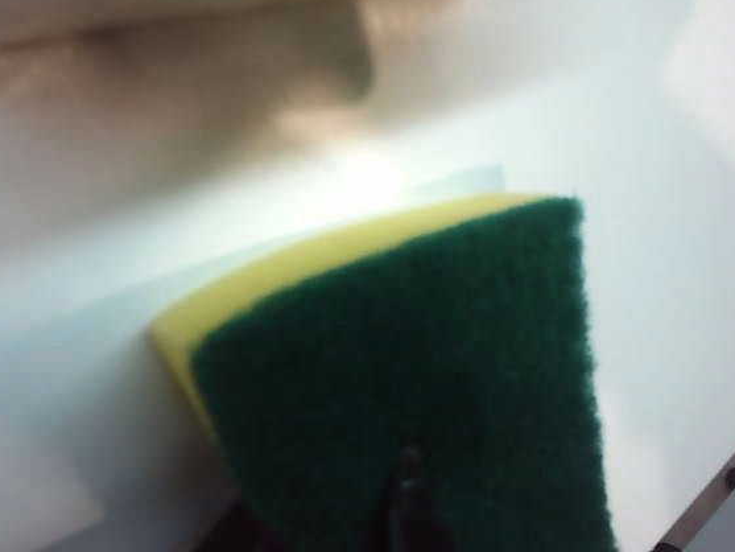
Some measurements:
What is the two-direction offset between the gripper axis and the sponge @ x=422, y=328 in m? Digits only. Use signs: + is right and up.
[0.013, 0.021]

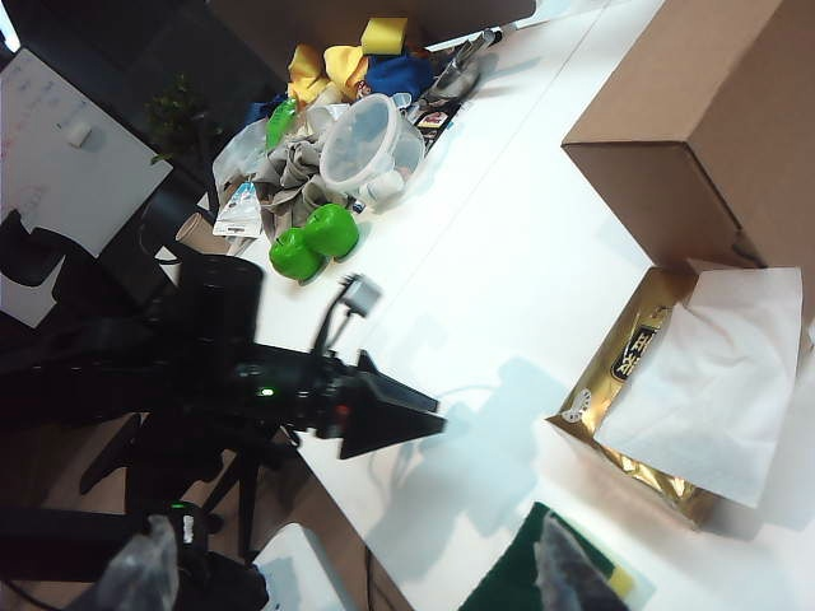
What is the two-direction offset between the gripper axis and the brown cardboard box @ x=694, y=140 in m? Digits only. Count right and up as positive.
[0.138, 0.003]

